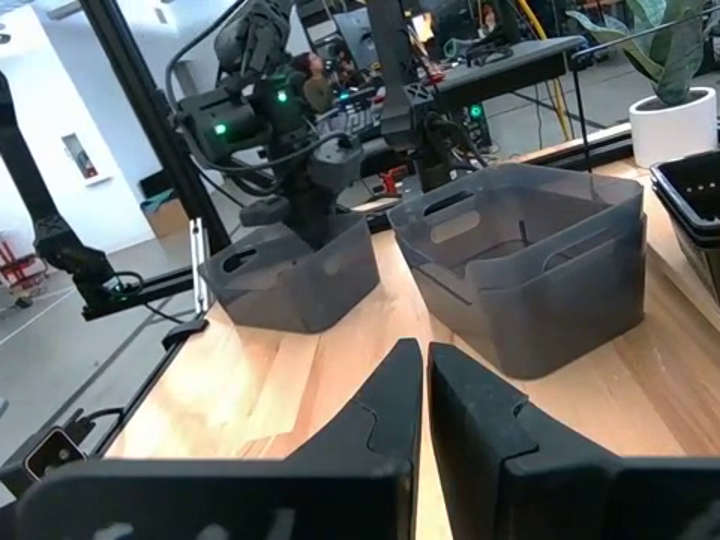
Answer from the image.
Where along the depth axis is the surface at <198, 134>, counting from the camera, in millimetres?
approx. 499 millimetres

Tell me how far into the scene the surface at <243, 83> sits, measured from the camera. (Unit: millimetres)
approx. 504 millimetres

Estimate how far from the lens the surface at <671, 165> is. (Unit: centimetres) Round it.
approx. 31 centimetres

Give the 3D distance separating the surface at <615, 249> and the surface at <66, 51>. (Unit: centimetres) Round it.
approx. 500 centimetres

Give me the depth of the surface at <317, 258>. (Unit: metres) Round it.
approx. 0.50 metres

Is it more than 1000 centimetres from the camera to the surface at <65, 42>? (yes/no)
no

